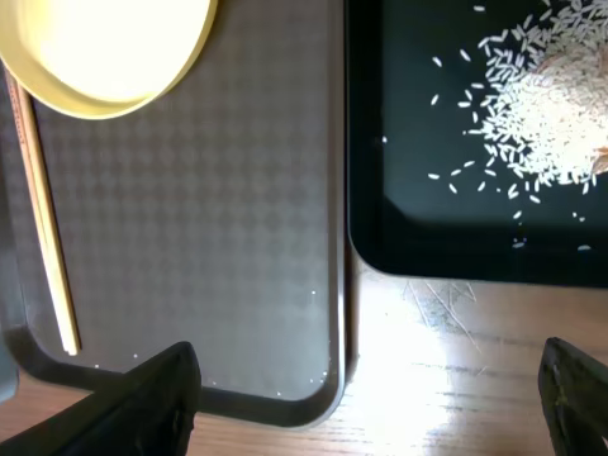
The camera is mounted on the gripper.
**What distance is the yellow-green plate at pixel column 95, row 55 from the camera at?**
The distance from the camera to the yellow-green plate comes out to 283 mm.

**What planar nudge makes the fingers point straight at the yellow-green plate?**
To aim the arm at the yellow-green plate, jog it 186 mm to the left and 62 mm up.

**How far sideways must you move the gripper to be aligned with the black tray at pixel column 428, row 232?**
The lateral move that lines the hand up with the black tray at pixel column 428, row 232 is 40 mm to the right.

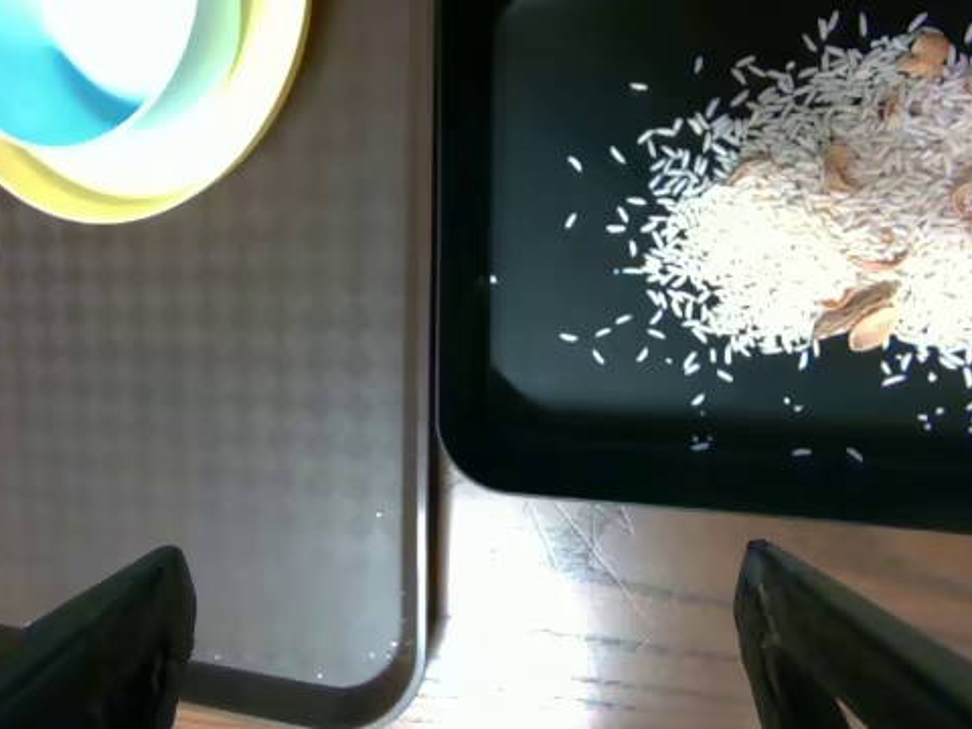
**What distance is the black tray at pixel column 563, row 426 from the camera at?**
The distance from the camera to the black tray at pixel column 563, row 426 comes out to 254 mm.

**What planar nudge makes the fingers point straight at the yellow-green plate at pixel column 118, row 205?**
To aim the arm at the yellow-green plate, jog it 145 mm to the left and 15 mm up.

**How far sideways must you move the gripper to be aligned with the black tray at pixel column 563, row 426?**
The lateral move that lines the hand up with the black tray at pixel column 563, row 426 is 42 mm to the right.

